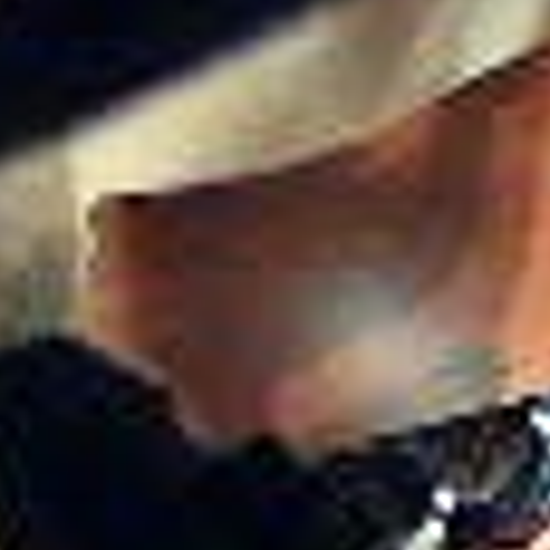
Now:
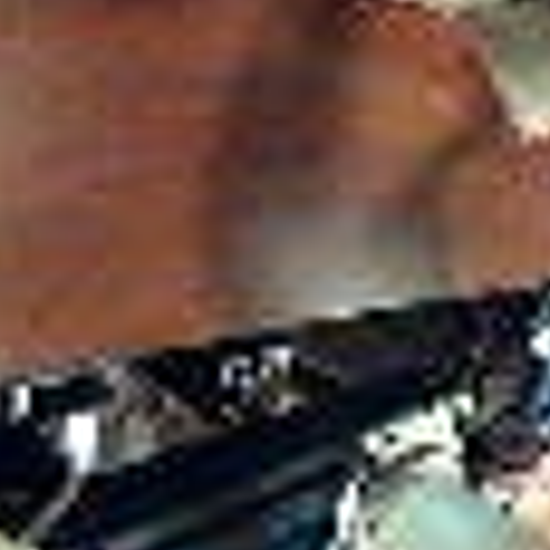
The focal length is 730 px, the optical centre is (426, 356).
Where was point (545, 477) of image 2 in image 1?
out of view
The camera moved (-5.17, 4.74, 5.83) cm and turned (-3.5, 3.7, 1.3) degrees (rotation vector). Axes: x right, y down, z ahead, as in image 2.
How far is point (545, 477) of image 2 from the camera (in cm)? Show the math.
Match in image 1: out of view, so can't triangulate
Depth by eye ≈ 97.0 cm
